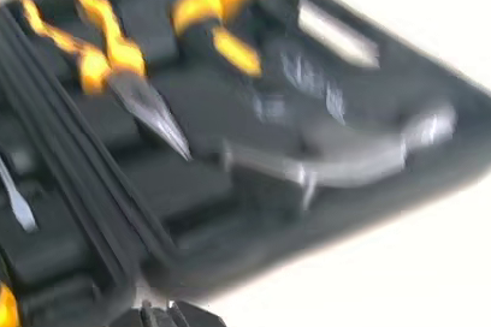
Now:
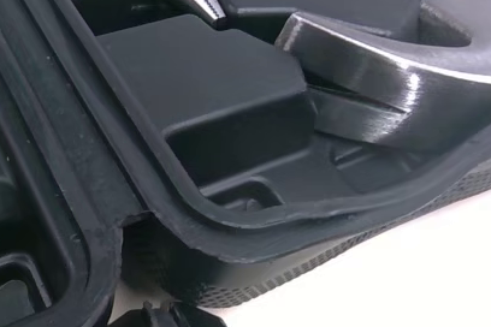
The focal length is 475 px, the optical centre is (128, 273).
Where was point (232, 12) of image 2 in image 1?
[195, 154]
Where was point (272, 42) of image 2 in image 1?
[216, 163]
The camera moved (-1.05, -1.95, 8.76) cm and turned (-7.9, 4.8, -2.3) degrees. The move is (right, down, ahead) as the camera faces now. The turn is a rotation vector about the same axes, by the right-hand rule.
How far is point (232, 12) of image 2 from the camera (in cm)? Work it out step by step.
In image 1: (195, 154)
Lens distortion: too large to triangulate
Depth: about 10.6 cm
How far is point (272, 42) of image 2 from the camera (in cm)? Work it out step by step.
In image 1: (216, 163)
Lens distortion: small
Corrected for the turn = (216, 163) rotated by (7.9, -4.8, 2.3) degrees = (184, 96)
Shift in x = 184 - 272 = -88 px
Pixels from centre = 184 - 128 = 56 px
Depth = (focal length * move right - pixels from centre * move ahead) / shift = (475 * (-1.05) - 56 * 8.76) / (-88) = (-498.75 - 490.56) / (-88) = -989.31 / (-88) = 11.2 cm
